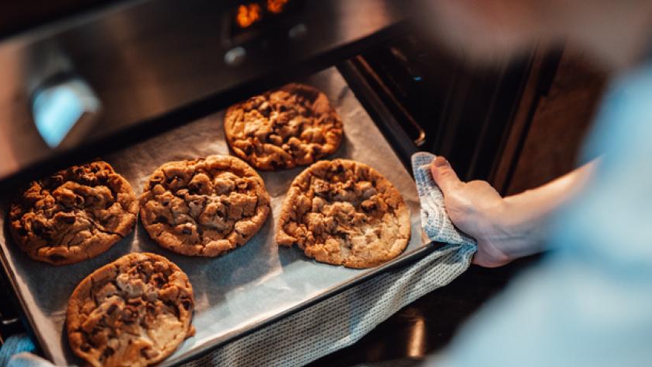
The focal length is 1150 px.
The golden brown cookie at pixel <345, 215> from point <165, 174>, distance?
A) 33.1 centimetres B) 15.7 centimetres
B) 15.7 centimetres
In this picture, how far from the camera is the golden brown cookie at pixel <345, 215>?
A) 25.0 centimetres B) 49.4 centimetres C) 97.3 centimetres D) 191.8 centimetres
C) 97.3 centimetres
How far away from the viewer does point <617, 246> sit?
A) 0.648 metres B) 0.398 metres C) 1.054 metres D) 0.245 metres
A) 0.648 metres
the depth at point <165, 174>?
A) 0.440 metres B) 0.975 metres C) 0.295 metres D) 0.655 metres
B) 0.975 metres
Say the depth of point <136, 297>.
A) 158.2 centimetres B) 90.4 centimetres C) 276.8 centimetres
B) 90.4 centimetres
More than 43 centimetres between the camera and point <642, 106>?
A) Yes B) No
A) Yes
